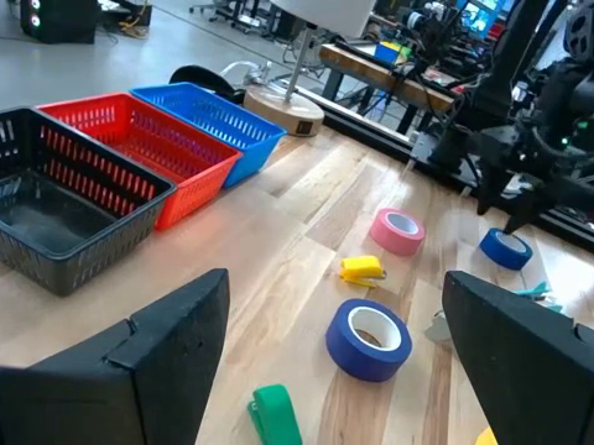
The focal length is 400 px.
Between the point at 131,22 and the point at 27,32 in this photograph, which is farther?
the point at 131,22

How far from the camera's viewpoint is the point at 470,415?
0.298 metres

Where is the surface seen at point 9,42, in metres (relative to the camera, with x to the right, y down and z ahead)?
(-2.035, -1.274, 2.844)

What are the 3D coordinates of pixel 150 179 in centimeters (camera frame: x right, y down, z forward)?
(-11.6, -3.4, 31.8)

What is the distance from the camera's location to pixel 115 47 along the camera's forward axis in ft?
11.541

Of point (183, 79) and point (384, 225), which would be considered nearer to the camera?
point (384, 225)

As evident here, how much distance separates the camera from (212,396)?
24.5 centimetres

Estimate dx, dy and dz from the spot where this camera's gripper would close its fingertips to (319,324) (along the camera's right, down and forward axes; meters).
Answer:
(0.007, 0.063, 0.217)

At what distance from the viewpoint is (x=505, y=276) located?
508mm

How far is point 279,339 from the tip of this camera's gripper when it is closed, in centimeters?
20.4

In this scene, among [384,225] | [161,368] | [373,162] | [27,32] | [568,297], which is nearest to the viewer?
[161,368]

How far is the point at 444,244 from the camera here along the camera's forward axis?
52.5 cm

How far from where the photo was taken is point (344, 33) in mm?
594

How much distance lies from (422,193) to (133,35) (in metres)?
4.199

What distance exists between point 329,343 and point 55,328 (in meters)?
0.186

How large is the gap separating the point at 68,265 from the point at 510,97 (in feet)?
2.165

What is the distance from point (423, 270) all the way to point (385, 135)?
1.366 feet

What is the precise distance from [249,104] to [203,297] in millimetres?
617

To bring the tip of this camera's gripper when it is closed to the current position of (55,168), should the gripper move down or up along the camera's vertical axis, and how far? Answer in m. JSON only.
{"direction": "up", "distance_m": 0.067}

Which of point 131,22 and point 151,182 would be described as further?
point 131,22

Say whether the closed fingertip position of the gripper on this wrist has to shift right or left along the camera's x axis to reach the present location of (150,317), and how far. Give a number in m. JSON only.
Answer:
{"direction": "left", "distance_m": 0.040}

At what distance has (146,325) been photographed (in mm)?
73

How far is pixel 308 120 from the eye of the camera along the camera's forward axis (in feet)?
2.169

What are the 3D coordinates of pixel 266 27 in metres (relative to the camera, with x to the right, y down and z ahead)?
(-0.383, -2.479, 5.104)

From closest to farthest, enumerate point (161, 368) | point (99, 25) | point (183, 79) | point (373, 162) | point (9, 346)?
point (161, 368), point (9, 346), point (183, 79), point (373, 162), point (99, 25)

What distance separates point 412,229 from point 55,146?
37.4cm

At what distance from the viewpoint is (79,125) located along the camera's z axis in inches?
15.36
